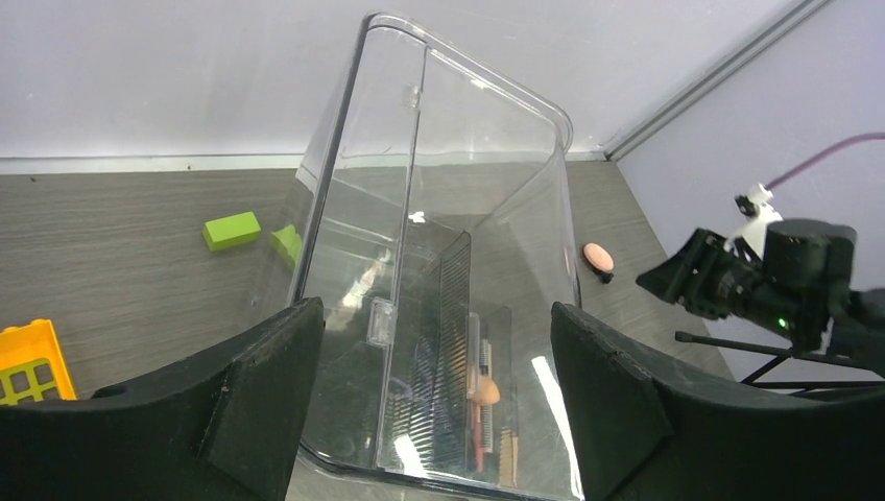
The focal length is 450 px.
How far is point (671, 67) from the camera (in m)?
0.776
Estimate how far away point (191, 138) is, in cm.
49.3
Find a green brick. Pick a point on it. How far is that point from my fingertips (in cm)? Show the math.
Where the fingertips would meet: pixel (434, 307), depth ≈ 14.9 cm
Green brick: pixel (235, 230), depth ≈ 47.1 cm
Forward = object depth − fingertip depth = 47.1 − 14.9 = 32.2 cm
Right of the fingertips ≈ -21.4 cm
Down from the fingertips ≈ -4.2 cm
Straight-line distance = √(forward² + right² + down²) = √(32.2² + (-21.4)² + (-4.2)²) = 38.9 cm
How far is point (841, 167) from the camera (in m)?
0.717
